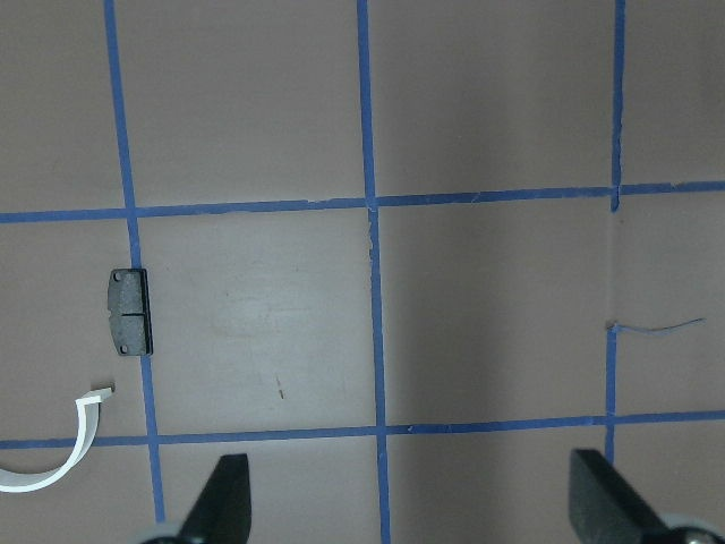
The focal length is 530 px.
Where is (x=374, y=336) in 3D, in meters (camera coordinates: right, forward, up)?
(0.009, 0.537, -0.063)

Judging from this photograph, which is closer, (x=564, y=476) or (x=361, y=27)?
(x=361, y=27)

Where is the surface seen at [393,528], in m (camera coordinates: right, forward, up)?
(0.030, 0.566, -0.274)

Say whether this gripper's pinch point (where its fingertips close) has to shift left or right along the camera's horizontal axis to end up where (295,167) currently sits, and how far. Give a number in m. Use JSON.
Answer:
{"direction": "left", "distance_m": 0.081}

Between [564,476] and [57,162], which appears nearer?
[57,162]

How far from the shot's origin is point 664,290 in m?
0.533

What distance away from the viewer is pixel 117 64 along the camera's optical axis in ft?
1.637

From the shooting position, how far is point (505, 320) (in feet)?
1.759

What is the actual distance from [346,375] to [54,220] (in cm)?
32.9

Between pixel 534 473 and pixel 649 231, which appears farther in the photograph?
pixel 534 473

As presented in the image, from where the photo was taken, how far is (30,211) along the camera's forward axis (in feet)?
1.698

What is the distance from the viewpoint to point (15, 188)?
20.25 inches

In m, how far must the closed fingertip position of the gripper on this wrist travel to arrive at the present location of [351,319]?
0.375

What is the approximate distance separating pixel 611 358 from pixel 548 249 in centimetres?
13.3

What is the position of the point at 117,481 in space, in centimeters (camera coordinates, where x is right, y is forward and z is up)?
(-26.4, 55.7, -22.0)

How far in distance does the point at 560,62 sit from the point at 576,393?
33.1 centimetres

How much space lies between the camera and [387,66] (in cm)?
50.1

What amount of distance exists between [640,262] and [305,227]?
1.111 ft

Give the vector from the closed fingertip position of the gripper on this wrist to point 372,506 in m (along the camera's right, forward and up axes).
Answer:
(-0.005, 0.402, -0.191)

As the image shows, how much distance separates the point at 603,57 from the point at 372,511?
1.691 feet

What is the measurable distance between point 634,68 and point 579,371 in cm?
30.3

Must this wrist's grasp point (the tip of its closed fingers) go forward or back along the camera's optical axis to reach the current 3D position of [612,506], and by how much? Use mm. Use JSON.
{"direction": "back", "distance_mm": 41}

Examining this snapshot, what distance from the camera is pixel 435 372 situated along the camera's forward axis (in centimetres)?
54.3

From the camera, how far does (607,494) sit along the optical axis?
0.399 ft

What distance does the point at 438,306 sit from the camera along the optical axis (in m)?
0.534
